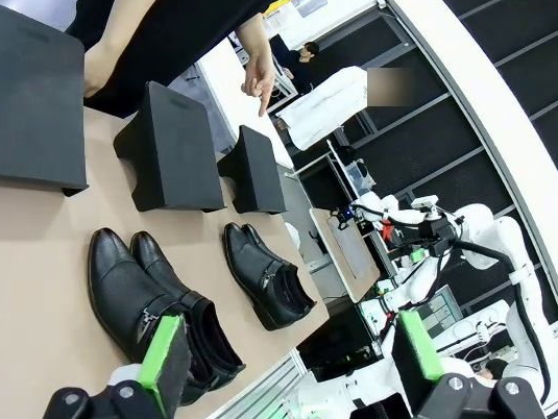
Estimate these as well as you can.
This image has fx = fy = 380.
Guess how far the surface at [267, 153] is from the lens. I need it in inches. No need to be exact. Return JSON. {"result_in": 45}
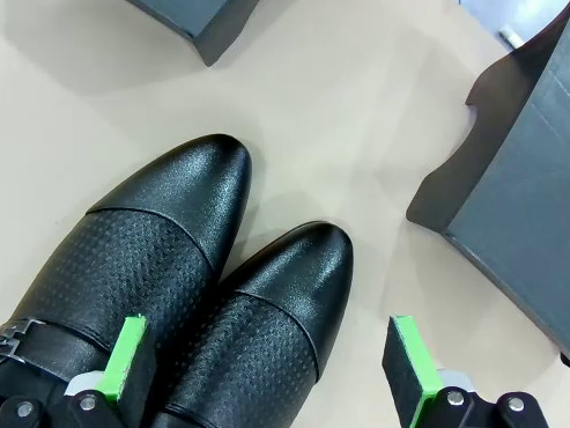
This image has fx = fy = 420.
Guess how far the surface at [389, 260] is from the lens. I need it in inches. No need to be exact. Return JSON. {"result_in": 11}
